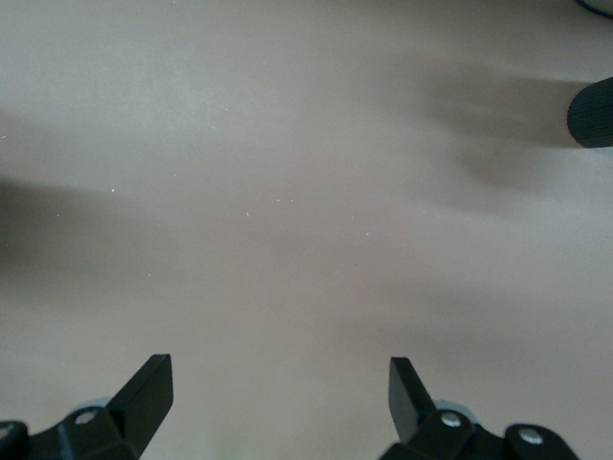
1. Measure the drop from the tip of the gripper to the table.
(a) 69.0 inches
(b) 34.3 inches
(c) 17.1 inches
c
